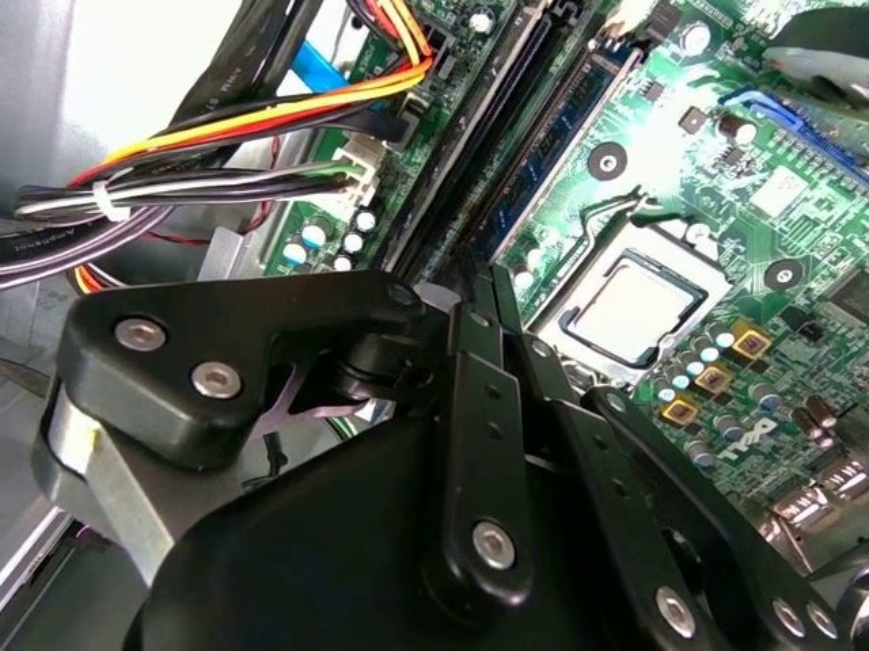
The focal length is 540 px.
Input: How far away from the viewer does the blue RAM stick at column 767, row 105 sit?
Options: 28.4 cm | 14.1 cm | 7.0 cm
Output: 14.1 cm
